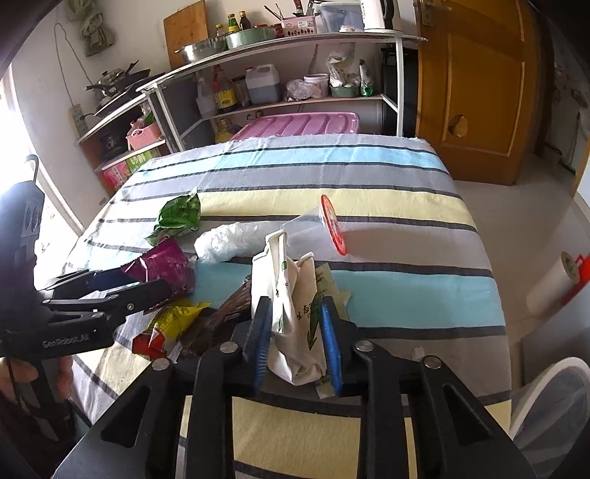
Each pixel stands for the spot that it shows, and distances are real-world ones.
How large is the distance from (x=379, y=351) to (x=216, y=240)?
14.5 centimetres

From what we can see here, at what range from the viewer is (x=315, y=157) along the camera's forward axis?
0.283m

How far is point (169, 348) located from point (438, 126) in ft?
3.898

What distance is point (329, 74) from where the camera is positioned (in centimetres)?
89.1

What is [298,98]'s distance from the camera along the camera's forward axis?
0.940m

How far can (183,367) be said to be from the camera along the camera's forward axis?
64 millimetres

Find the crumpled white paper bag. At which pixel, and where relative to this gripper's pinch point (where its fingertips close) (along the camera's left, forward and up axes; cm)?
(295, 295), offset (0.0, -0.8, 1.1)

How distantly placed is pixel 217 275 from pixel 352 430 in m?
0.153

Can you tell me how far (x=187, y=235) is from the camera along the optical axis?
22.2 cm

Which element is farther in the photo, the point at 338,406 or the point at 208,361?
the point at 338,406

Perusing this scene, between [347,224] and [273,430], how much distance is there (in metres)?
0.168

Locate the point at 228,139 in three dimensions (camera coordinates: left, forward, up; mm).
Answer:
(363, 1127, 609)

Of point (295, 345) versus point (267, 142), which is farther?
point (267, 142)

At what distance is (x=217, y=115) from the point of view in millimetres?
1028

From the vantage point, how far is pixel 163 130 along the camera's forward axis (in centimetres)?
81.0

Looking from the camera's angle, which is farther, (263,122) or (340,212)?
(263,122)

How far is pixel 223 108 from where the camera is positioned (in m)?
1.010

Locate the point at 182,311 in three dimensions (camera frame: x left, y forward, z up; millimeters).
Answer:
(79, 144, -45)
